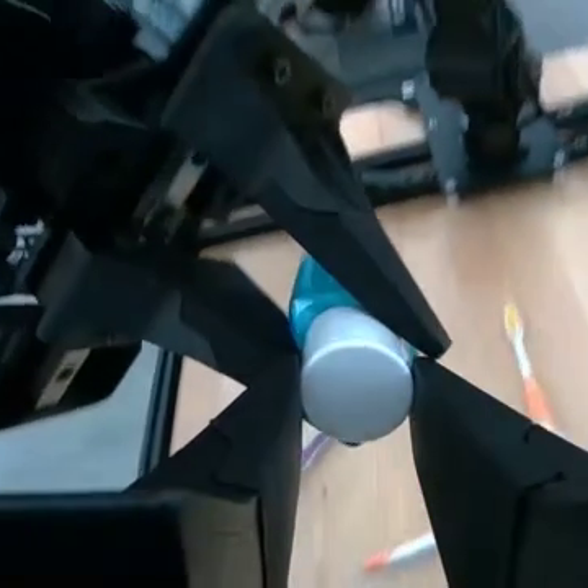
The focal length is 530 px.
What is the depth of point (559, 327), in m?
0.447
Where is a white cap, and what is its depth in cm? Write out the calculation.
Pixel: (356, 383)
Endpoints: (302, 374), (410, 374)
Size in the image = 410 - 302 = 108 px
Real size ~ 2.0 cm
Depth = focal length * real size / size in the image = 530 * 2.0 / 108 = 9.8 cm
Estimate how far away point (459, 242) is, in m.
0.536
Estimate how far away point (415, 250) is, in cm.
54.9
